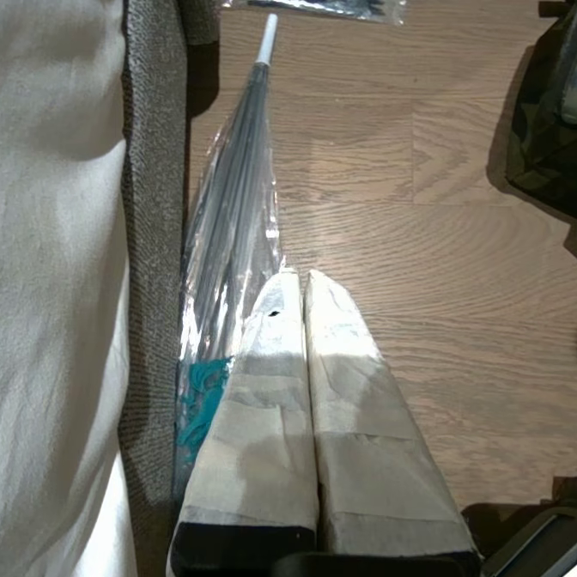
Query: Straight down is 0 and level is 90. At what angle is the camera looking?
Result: 10 deg
